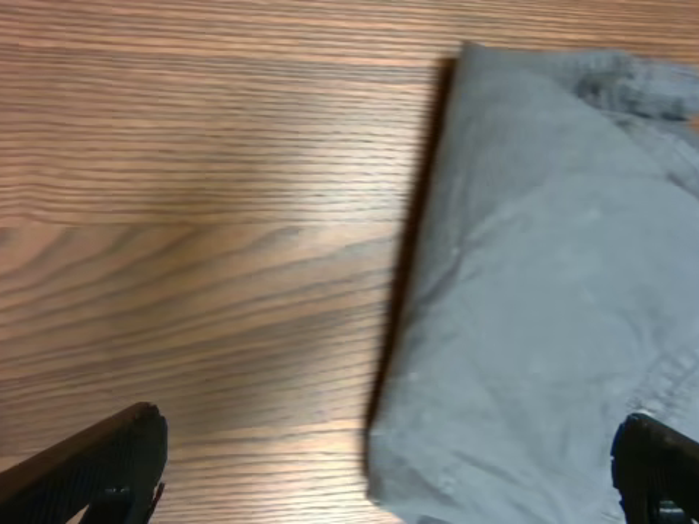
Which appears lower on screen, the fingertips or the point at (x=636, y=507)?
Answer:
the point at (x=636, y=507)
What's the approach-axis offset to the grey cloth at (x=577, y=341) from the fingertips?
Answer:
6.4in
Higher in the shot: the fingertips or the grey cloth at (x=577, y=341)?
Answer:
the grey cloth at (x=577, y=341)
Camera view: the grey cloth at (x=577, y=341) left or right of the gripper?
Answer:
right
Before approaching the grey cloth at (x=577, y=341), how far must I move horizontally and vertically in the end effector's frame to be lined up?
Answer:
right by 4.4in, then down by 3.7in
